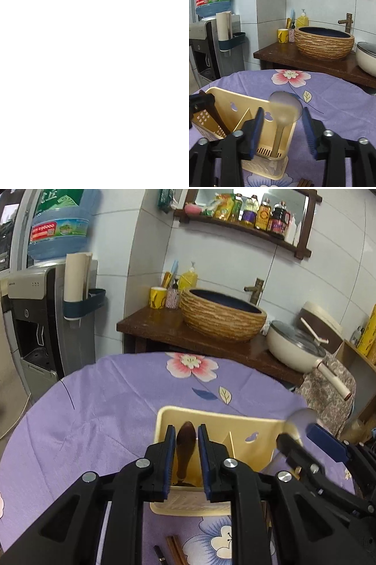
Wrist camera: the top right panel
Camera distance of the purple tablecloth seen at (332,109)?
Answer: I'd say 0.340 m.
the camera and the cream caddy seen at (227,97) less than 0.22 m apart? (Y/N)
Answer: Y
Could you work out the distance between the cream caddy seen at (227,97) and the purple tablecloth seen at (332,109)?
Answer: Close to 0.288 m.
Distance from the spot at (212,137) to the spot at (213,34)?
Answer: Around 0.671 m, point to point.
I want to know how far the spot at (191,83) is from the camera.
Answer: 0.827 m, roughly.
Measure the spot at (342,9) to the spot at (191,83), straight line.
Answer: About 1.370 m apart.
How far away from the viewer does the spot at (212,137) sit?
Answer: Roughly 0.124 m from the viewpoint.
